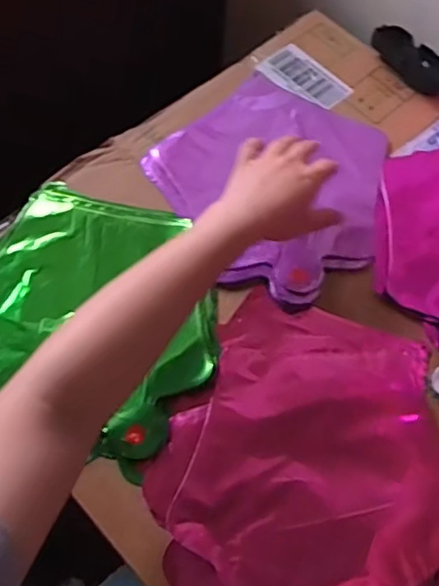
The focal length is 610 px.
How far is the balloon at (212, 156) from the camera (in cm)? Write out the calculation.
Edge pixels: (244, 82), (368, 265)
Real size ≈ 22.4 cm
Size in the image = √((368 - 244)² + (265 - 82)²) = 221 px
Depth = focal length × real size / size in the image = 610 × 22.4 / 221 = 61.8 cm
